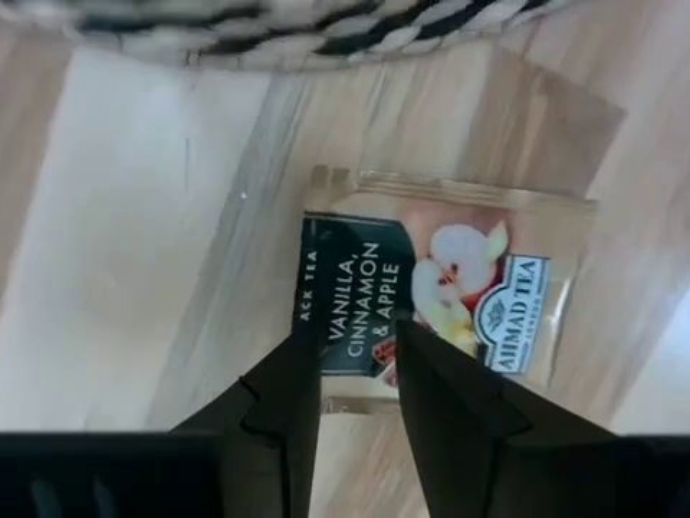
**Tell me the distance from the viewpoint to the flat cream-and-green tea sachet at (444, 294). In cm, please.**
Estimated at 12.7 cm.

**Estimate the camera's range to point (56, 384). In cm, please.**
Looks like 11.8 cm.

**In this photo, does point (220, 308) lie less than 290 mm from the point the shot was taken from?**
Yep.

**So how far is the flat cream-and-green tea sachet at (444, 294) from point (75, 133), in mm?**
approx 100 mm

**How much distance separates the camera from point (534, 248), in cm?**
It's about 13.1 cm away.

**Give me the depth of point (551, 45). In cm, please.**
11.9 cm.

